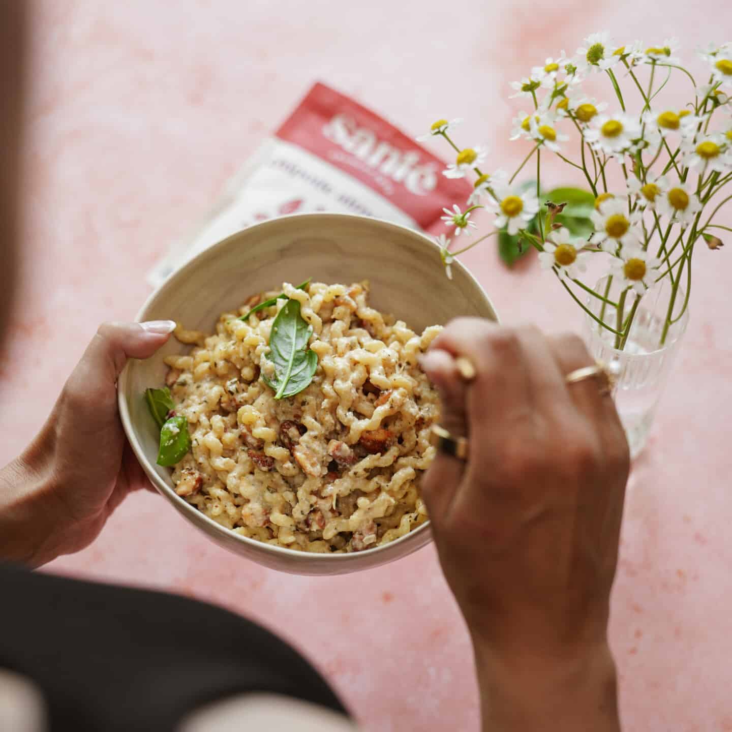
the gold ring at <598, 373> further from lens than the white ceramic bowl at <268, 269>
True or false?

false

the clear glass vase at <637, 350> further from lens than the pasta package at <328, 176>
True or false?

false

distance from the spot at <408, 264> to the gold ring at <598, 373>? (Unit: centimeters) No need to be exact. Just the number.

18

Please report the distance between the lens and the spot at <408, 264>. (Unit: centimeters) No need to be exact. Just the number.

64

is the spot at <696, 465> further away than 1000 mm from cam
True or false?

false

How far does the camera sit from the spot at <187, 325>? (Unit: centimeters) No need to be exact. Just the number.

65

